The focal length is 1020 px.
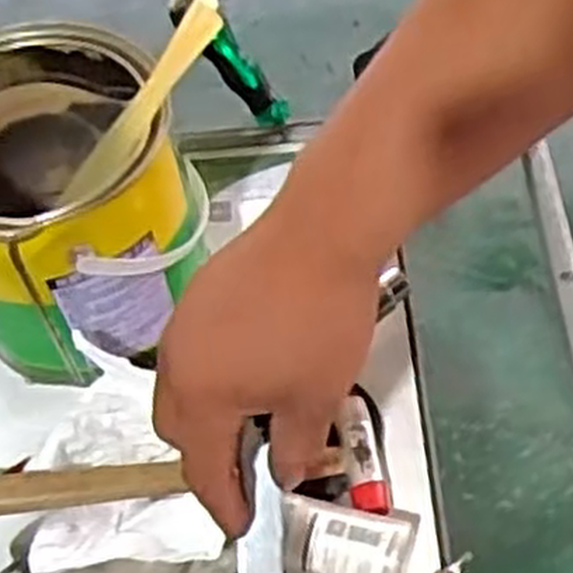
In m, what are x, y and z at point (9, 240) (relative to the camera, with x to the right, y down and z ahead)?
(-0.146, -0.022, 0.566)

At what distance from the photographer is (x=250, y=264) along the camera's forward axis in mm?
424

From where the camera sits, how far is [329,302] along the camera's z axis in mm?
411

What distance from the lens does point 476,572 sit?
120.3 centimetres

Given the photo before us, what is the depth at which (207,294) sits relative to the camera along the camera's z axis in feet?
1.401

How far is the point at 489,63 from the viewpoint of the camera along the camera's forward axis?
39.0cm

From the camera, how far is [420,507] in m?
0.606

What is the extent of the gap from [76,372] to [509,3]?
0.374 metres

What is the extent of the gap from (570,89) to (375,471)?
269 mm

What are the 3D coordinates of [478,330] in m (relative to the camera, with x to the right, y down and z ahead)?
(0.284, 0.065, 1.503)

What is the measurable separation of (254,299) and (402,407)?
25.0cm

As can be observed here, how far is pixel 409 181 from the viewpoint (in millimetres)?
398

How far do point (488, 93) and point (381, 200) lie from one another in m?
0.055

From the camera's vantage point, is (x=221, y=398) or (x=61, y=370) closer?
(x=221, y=398)

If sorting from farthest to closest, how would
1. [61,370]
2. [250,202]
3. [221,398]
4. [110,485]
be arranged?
[250,202] > [61,370] > [110,485] > [221,398]

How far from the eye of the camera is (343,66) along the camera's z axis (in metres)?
1.835

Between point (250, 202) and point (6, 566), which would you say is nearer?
point (6, 566)

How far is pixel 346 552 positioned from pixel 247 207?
0.301 metres

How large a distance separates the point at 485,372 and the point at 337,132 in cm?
111.8

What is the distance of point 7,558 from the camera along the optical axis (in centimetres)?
60.4

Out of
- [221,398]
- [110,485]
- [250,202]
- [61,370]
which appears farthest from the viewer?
[250,202]

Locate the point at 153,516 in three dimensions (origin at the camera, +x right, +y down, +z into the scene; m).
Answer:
(-0.076, 0.131, 0.579)
